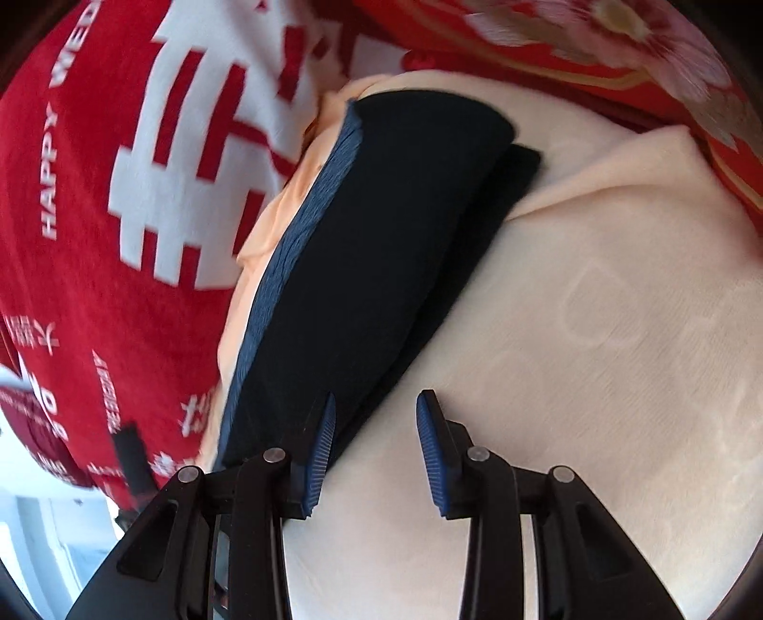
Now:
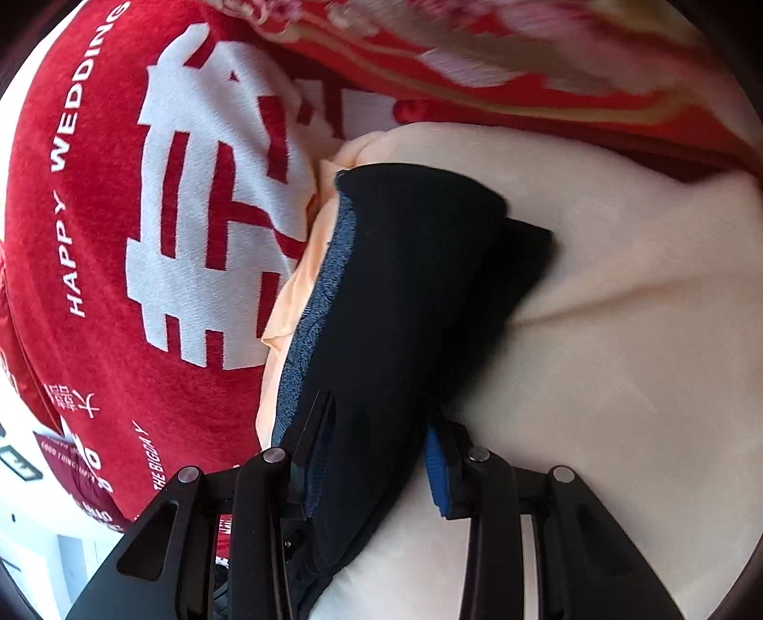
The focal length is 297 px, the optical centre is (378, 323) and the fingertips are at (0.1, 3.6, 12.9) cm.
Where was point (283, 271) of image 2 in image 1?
[270, 189]
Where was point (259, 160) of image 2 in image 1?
[269, 82]
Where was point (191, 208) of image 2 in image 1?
[193, 121]
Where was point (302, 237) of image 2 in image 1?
[295, 159]
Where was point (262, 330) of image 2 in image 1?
[239, 248]
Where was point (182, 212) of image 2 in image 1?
[182, 125]
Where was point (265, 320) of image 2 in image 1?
[243, 238]
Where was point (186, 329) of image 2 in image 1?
[163, 243]
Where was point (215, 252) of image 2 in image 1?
[208, 165]
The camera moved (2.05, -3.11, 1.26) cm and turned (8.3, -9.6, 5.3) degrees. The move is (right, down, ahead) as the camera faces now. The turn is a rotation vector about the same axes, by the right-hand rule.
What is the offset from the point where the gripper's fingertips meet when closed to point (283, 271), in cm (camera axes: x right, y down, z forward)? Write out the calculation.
Match in image 1: (270, 189)
Lens distortion: too large to triangulate
Estimated depth ≈ 25.8 cm
Right of the camera ≈ -8.7 cm
Down from the camera ≈ -4.8 cm
From the fingertips = (right, down, depth) − fingertips = (-8.7, -4.8, 25.8) − (0.1, 3.6, 12.9) = (-8.8, -8.4, 12.9) cm
Between the fingers? no
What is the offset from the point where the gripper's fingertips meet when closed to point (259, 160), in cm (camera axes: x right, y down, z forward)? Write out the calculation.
Match in image 1: (269, 82)
Lens distortion: too large to triangulate
Estimated depth ≈ 19.1 cm
Right of the camera ≈ -9.3 cm
Down from the camera ≈ -12.6 cm
From the fingertips = (right, down, depth) − fingertips = (-9.3, -12.6, 19.1) − (0.1, 3.6, 12.9) = (-9.4, -16.2, 6.2) cm
Between the fingers? no
